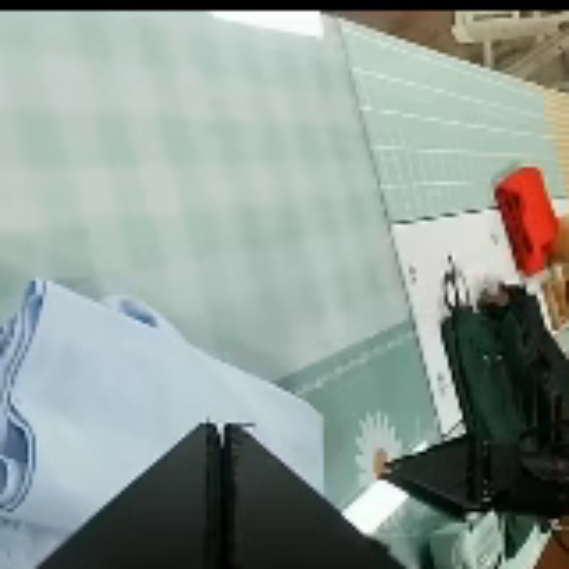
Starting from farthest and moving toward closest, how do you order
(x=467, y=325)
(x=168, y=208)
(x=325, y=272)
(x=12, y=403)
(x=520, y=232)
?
(x=520, y=232) → (x=467, y=325) → (x=325, y=272) → (x=168, y=208) → (x=12, y=403)

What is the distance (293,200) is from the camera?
82.9cm

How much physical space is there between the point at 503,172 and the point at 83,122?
109.6 centimetres

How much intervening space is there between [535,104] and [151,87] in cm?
143.7

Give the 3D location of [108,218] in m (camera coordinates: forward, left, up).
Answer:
(0.587, 0.122, 0.046)

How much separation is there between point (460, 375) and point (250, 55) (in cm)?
52.2

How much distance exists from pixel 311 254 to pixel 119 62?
284 millimetres

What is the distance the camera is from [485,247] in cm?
136.2

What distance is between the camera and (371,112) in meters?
1.05

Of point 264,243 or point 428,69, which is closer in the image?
point 264,243

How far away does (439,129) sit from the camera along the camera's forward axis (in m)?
1.28

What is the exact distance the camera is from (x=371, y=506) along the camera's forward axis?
0.83 m

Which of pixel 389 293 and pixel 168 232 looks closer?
pixel 168 232

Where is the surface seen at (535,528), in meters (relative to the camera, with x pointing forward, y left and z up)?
(1.237, -0.360, -0.351)

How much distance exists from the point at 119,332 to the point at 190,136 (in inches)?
10.10

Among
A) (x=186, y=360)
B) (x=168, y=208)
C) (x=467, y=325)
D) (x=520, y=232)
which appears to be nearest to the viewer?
(x=186, y=360)

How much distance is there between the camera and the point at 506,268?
1.44 m

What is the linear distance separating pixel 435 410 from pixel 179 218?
49.7 centimetres

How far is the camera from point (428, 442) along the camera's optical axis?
39.00 inches

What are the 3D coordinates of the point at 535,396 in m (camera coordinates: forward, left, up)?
(1.249, -0.361, -0.162)

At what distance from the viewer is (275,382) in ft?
2.39

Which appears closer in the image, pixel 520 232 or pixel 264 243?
pixel 264 243

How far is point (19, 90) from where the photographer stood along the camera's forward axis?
1.772 feet
